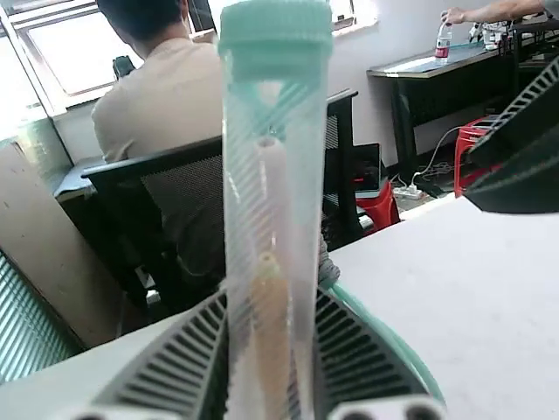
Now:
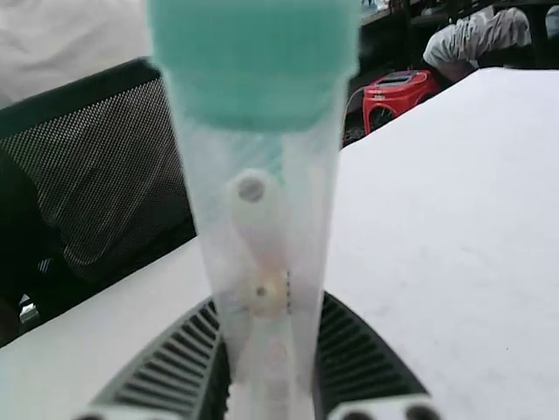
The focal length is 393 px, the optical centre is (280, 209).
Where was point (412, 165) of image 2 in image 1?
[498, 233]
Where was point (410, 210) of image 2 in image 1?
[490, 275]
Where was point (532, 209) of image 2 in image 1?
out of view
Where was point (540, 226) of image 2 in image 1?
out of view
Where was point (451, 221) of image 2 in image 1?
[525, 293]
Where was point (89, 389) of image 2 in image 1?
hidden
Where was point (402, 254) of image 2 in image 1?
[477, 313]
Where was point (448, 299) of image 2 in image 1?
[511, 359]
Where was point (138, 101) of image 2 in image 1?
hidden
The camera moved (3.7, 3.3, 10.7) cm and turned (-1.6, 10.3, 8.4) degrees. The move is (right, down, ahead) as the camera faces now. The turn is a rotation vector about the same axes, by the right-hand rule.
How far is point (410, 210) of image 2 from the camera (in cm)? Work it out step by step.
Same point in image 1: (490, 275)
Lens distortion: small
Without the rotation = (490, 275) rotated by (1.6, -10.3, -8.4) degrees = (412, 235)
Parallax in y = 235 - 210 = 25 px
Pixels from centre = 235 - 209 = 26 px
Depth = (focal length · move down - pixels from centre · move ahead) / parallax = (393 · 3.3 - 26 · 10.7) / 25 = (1296.9 - 278.2) / 25 = 1018.7 / 25 = 40.7 cm
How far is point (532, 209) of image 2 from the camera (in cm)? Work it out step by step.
Same point in image 1: out of view, so can't triangulate
Depth ≈ 34.6 cm
